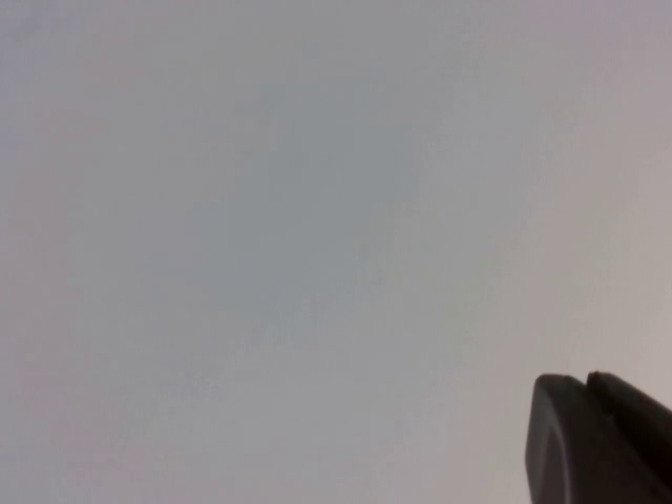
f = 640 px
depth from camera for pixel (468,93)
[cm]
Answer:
About 31.0 centimetres
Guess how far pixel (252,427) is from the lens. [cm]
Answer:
About 33.4 centimetres
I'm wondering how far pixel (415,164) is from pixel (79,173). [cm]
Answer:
About 16.2 centimetres
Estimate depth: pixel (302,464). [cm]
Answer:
About 33.9 centimetres
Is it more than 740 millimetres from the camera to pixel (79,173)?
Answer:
No
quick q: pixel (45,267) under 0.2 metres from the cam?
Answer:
No
